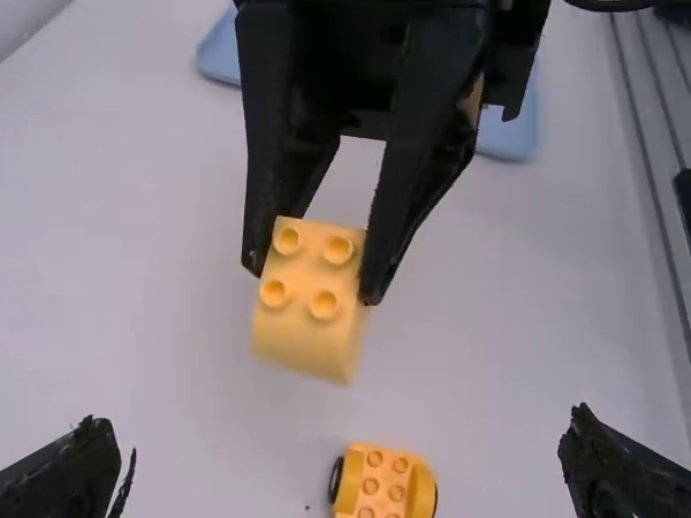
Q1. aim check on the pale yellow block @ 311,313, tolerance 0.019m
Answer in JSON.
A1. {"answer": true}

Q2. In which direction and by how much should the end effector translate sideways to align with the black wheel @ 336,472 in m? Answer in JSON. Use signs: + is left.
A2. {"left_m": -0.002}

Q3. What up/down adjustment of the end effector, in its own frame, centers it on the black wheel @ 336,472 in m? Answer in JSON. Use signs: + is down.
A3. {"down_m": 0.155}

